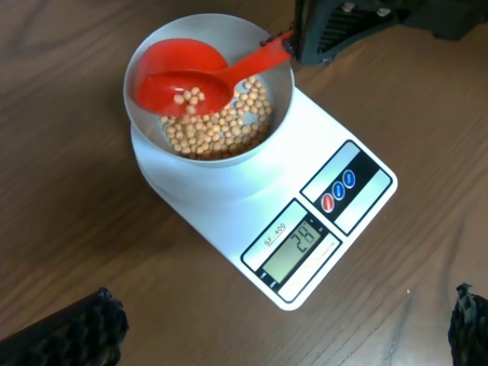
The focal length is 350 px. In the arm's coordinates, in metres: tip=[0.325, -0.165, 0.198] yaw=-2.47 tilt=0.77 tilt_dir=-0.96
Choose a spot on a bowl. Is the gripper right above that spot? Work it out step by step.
Bowl: at (215, 35)
Spot straight below the gripper: (270, 305)
Gap right in the image ≈ -0.050 m
Gap up in the image ≈ 0.199 m
Image right, in the arm's axes = (cos(yaw), sin(yaw)) = (cos(-2.47), sin(-2.47)) = (-0.783, -0.622)
Image up, in the arm's axes = (-sin(yaw), cos(yaw)) = (0.622, -0.783)
Move = gap right * image right + gap up * image up = -0.050 * (-0.783, -0.622) + 0.199 * (0.622, -0.783) = (0.163, -0.125) m
Goal = tip + move = (0.325, -0.165) + (0.163, -0.125) = (0.488, -0.290) m
Length of the move = sqrt(0.163^2 + (-0.125)^2) = 0.205 m
Lined up (within 0.02 m)? 0.205 >= 0.02, so no
